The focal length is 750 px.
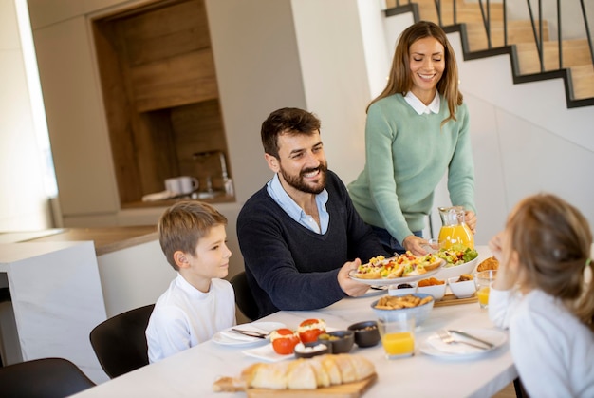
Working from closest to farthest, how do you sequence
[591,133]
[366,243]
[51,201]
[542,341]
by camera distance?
1. [542,341]
2. [366,243]
3. [591,133]
4. [51,201]

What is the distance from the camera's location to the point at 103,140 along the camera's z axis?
4.96 metres

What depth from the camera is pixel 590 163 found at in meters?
3.88

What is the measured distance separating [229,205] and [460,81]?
149 centimetres

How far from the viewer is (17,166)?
20.8 ft

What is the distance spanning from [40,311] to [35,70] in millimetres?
3897

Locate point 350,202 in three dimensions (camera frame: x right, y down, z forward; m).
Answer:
(0.19, 0.01, 2.70)

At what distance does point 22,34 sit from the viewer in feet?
20.9

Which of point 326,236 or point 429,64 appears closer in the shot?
point 326,236

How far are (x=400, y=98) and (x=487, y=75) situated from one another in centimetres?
129

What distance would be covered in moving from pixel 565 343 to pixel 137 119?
4.12 m

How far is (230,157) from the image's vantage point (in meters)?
4.21

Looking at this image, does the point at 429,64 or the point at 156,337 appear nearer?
the point at 156,337

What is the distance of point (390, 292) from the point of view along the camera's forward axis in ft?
6.78

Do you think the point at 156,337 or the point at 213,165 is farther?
the point at 213,165

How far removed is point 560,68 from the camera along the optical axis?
393 centimetres

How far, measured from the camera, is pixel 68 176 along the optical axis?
17.2ft

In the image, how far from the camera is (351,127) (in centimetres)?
409

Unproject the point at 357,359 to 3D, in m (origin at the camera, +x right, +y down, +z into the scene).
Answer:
(0.12, 0.33, 1.55)

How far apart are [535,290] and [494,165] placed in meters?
2.76

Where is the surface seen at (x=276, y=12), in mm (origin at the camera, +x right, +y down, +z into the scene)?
(-103, -942, 3814)

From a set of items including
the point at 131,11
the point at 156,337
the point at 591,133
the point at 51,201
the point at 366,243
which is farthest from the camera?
the point at 51,201

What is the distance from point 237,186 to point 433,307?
2308 mm
